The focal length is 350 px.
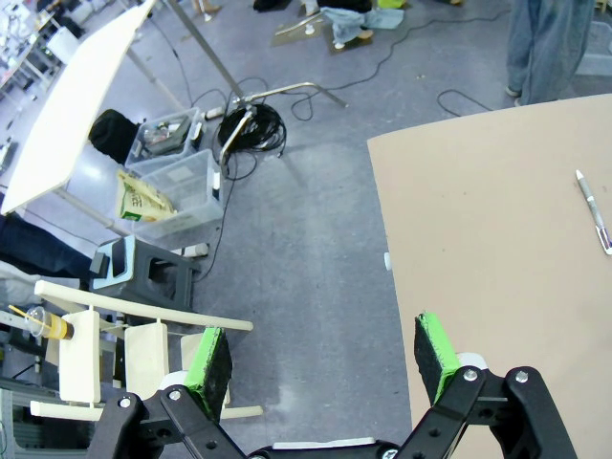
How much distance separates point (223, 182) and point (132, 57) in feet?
3.07

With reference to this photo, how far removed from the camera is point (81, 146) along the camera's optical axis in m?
0.99

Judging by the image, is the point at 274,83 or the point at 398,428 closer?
the point at 398,428

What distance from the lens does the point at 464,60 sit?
1.63m

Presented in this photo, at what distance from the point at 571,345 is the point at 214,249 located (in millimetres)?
1583

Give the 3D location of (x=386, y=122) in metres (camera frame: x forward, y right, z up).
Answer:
(1.642, 0.405, 0.556)

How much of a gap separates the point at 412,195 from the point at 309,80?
169.8cm

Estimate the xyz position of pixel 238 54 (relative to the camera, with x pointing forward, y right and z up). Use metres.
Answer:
(2.352, -0.508, 1.354)

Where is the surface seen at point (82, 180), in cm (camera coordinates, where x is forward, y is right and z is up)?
(246.4, -186.6, 45.1)

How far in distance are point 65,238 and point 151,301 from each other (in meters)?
1.54

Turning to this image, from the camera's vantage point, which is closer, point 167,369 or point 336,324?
point 167,369

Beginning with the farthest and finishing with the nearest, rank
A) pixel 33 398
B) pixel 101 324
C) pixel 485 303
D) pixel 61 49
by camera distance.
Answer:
pixel 61 49
pixel 33 398
pixel 101 324
pixel 485 303

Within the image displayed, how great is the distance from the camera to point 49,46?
11.745 ft

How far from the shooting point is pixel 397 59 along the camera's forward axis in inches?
70.35

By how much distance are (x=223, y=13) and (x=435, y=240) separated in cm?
328.1

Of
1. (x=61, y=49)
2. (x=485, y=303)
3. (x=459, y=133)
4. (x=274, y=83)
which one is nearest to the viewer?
(x=485, y=303)

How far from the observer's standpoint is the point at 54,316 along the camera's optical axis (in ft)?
2.85

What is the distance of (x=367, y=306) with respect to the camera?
133.4 cm

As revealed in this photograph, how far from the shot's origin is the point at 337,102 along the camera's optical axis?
1736 mm

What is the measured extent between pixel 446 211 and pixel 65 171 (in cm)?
111.9

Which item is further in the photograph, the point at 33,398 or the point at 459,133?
the point at 33,398

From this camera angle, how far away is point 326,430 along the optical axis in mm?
1199

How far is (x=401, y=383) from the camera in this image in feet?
3.88
